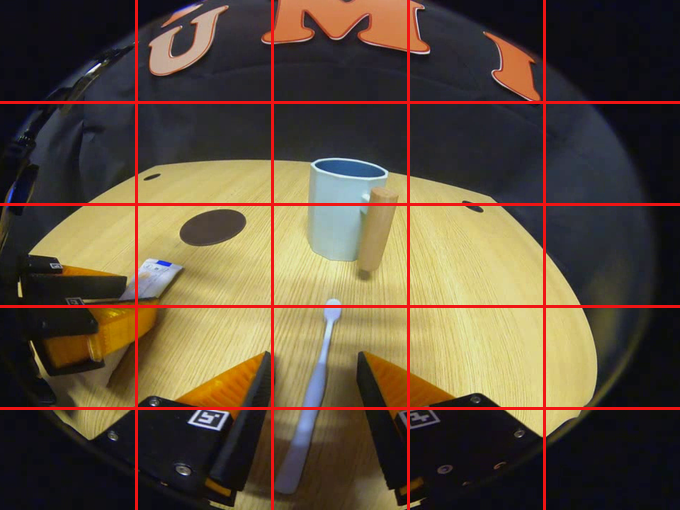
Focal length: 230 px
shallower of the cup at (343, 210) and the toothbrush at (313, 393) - the toothbrush
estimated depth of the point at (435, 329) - 19 centimeters
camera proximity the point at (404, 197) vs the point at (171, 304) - the point at (171, 304)
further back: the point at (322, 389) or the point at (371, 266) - the point at (371, 266)
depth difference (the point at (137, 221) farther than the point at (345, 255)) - 4 centimeters
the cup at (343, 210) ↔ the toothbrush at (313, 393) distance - 17 centimeters
